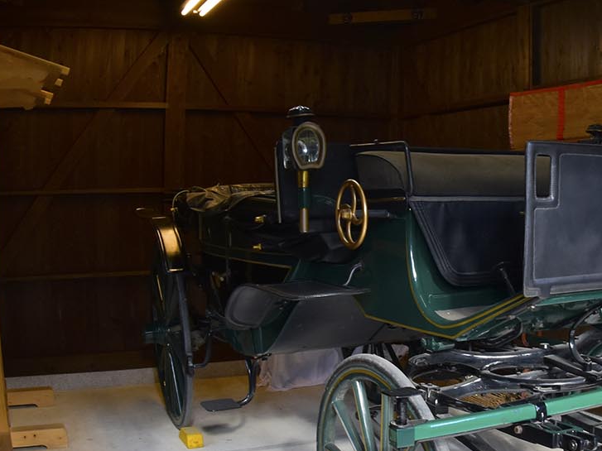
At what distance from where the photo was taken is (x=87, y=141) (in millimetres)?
6856

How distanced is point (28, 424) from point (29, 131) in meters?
2.46

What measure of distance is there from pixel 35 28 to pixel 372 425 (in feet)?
16.2

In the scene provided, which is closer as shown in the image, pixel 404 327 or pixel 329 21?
pixel 404 327

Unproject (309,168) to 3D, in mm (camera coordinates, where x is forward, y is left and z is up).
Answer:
(3393, -49, 231)

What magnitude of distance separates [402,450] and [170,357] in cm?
268

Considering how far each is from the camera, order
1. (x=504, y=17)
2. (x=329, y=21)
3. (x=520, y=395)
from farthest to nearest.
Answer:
(x=329, y=21), (x=504, y=17), (x=520, y=395)

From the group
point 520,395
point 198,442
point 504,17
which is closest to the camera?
point 520,395

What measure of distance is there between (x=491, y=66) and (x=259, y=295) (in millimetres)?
3373

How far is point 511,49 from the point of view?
19.7 ft

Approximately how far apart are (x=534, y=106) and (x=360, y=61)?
247 cm

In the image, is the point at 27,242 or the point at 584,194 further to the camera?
the point at 27,242

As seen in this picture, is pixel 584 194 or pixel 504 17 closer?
pixel 584 194

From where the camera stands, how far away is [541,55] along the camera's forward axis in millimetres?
5717

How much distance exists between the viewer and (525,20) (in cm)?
580

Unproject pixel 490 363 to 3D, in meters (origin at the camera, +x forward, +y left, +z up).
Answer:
(3.02, -0.74, -0.54)

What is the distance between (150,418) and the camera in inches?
223

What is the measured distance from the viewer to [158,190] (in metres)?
6.95

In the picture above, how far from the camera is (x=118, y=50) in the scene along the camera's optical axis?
6891 mm

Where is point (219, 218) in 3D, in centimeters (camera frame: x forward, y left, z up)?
(482, 45, 3)

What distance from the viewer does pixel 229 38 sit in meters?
7.20

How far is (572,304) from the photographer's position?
308 centimetres

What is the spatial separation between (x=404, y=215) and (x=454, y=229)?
0.22 m
